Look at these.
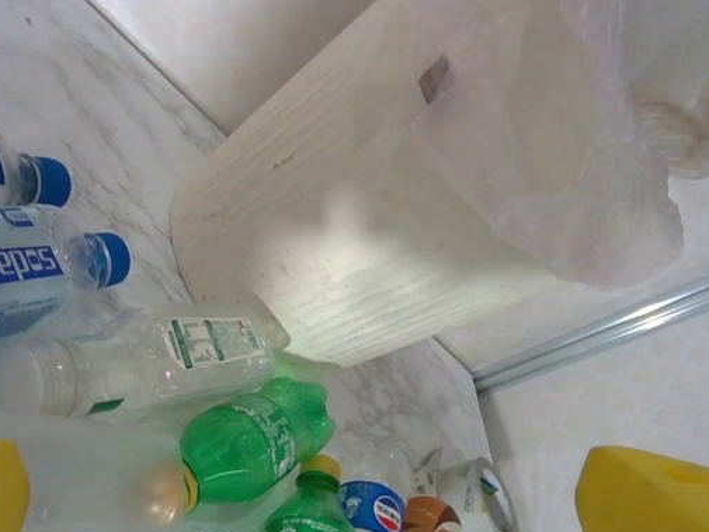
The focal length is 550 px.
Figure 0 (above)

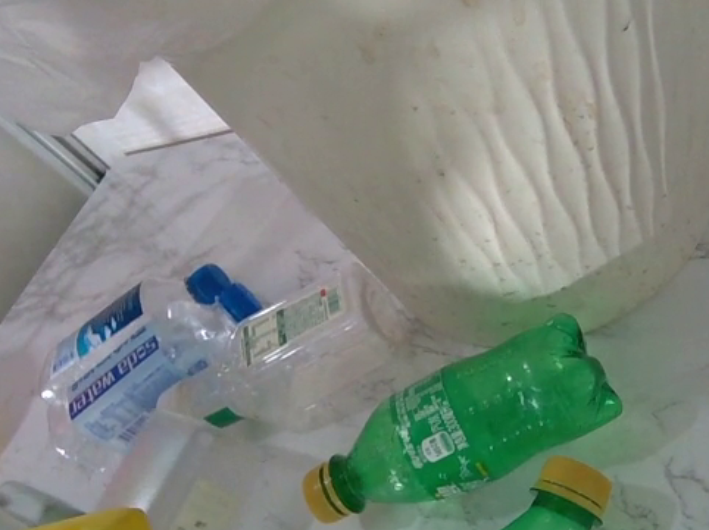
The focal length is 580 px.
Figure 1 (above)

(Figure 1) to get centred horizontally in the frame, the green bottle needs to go left.
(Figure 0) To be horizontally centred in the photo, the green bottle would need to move right.
